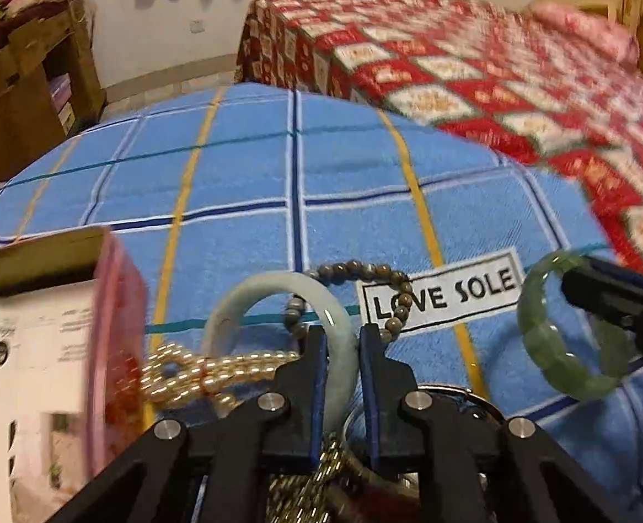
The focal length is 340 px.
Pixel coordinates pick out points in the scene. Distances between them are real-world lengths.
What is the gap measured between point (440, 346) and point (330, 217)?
101 mm

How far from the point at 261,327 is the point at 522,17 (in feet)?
6.482

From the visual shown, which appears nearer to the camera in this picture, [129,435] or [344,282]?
[129,435]

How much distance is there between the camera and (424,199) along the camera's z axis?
0.687 feet

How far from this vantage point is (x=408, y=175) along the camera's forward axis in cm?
22.3

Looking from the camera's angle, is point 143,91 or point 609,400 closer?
point 609,400

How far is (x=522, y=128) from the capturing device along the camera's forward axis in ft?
0.996

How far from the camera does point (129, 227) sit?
0.204 m

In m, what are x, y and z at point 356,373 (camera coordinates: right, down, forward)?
(0.012, 0.041, 0.118)

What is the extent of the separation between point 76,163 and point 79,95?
168.1 centimetres

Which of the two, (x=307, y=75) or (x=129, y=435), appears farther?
(x=307, y=75)

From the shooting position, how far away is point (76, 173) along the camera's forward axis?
0.783ft

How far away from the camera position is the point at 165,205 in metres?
0.216

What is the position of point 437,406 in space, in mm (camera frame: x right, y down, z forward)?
(28, 36, 74)

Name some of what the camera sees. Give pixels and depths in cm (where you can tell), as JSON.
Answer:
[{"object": "blue checked cloth", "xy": [237, 198], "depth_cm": 21.7}, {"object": "open pink tin", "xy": [116, 325], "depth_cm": 13.5}, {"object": "pearl strand", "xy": [204, 372]}, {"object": "pale jade bangle", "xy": [248, 303]}, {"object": "brown bead bracelet", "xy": [364, 273]}]

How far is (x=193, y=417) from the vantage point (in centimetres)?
13.4

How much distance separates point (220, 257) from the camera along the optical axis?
191 millimetres

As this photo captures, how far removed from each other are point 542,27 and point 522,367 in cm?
177.7
